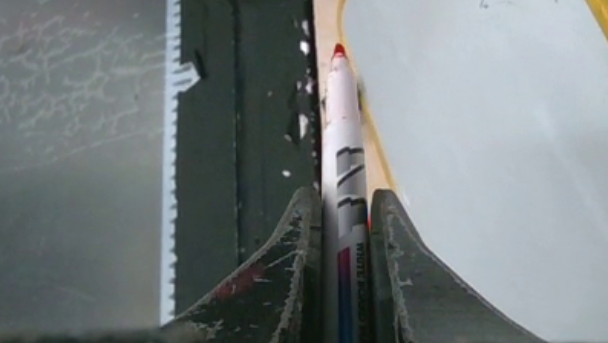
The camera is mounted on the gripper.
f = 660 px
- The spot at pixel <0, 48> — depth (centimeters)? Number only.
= 65.1
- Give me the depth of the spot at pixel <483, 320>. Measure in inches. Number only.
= 3.1
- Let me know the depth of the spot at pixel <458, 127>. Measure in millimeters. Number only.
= 316
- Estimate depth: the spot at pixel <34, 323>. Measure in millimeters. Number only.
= 541
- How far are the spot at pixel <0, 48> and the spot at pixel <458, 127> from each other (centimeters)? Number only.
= 50.3
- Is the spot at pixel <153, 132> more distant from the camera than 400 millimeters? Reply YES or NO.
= YES
